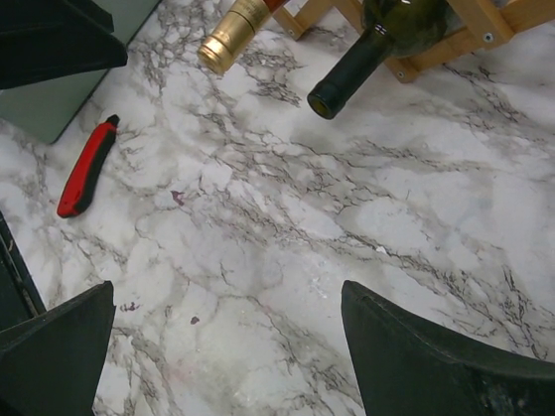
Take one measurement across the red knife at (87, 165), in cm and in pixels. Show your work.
True size ≈ 3.1 cm
Opposite edges: (77, 161), (99, 170)
Size in the image = sqrt((99 - 77)^2 + (170 - 161)^2) = 24 px
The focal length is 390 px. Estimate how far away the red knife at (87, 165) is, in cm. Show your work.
Depth = focal length * true size / size in the image = 390 * 3.1 / 24 = 50.4 cm
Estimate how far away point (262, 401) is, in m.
0.332
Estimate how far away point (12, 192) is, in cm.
57.6
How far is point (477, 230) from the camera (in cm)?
31.7
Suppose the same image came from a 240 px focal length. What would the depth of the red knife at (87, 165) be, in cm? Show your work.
Depth = focal length * true size / size in the image = 240 * 3.1 / 24 = 31.0 cm
